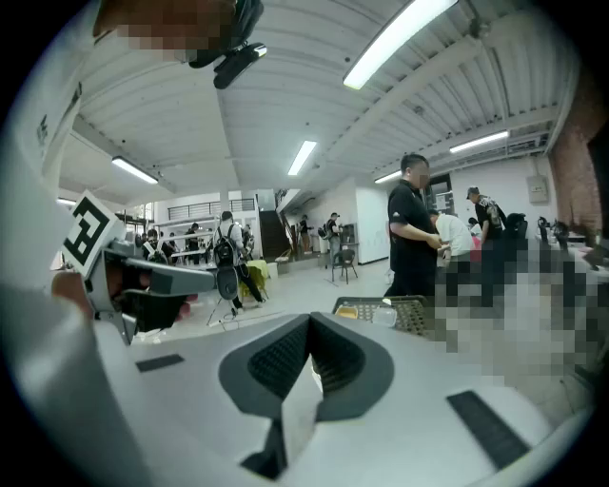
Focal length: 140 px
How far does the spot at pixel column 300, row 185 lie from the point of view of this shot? About 441.7 cm from the camera.
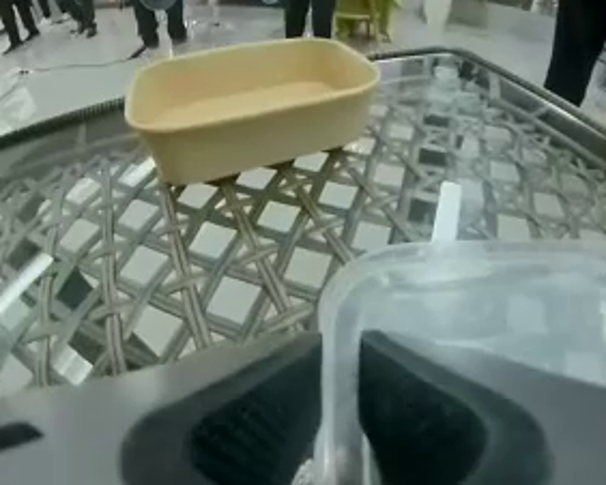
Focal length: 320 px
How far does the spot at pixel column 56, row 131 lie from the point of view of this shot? About 25.0 cm from the camera.
